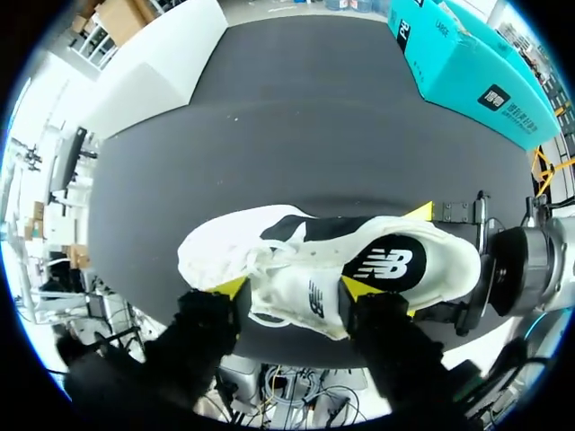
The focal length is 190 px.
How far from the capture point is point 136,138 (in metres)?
0.287

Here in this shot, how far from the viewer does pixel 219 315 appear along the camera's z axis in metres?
0.068

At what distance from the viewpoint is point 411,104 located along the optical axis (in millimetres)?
211

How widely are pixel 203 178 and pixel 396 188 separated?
0.255m

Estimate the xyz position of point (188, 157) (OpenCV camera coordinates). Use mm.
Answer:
(-158, -83, 252)

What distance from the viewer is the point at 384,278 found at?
15.9cm

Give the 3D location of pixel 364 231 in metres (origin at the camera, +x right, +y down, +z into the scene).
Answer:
(0.052, 0.014, 0.129)

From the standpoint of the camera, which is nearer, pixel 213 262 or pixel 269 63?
pixel 213 262

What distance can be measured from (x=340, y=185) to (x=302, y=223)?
0.083 m

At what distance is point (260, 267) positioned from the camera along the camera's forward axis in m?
0.132

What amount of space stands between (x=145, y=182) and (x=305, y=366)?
39.5 centimetres

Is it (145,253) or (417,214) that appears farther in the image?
(145,253)

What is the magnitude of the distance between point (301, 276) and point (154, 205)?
10.73 inches

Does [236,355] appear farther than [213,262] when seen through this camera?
Yes

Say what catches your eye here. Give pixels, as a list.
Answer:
- laces (261, 270)
- tongue (305, 301)

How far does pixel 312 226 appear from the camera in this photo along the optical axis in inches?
6.06

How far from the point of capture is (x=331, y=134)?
22.3cm

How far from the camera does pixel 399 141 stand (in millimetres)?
210
